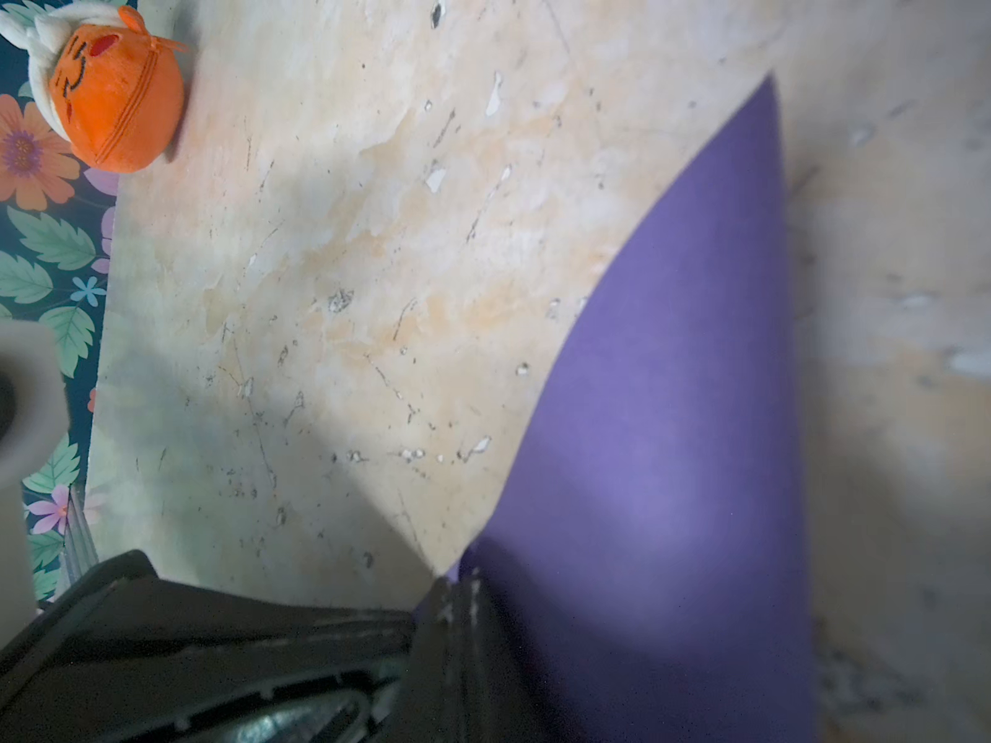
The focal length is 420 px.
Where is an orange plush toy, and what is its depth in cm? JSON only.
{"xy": [106, 78], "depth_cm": 24.5}
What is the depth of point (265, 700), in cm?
8.3
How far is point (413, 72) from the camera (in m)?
0.127
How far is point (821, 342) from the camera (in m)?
0.062
